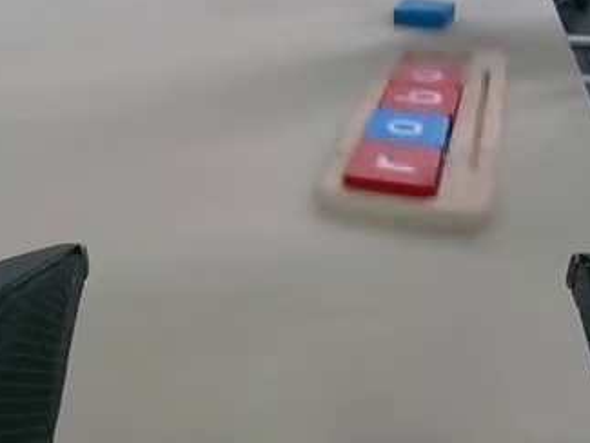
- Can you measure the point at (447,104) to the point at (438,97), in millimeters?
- In the real scene, the point at (447,104) and the point at (438,97) are separated by 10 mm, point to point.
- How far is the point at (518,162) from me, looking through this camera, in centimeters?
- In this image, the depth of the point at (518,162) is roughly 28.1 cm.
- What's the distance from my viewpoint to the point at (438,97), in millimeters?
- Along the camera's viewing axis, the point at (438,97) is 315 mm out.
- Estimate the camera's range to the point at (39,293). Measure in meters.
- The point at (39,293) has a depth from the camera of 0.083 m.
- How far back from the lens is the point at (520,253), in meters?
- In camera coordinates, the point at (520,253) has a depth of 0.228 m.
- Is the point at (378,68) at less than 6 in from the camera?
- no
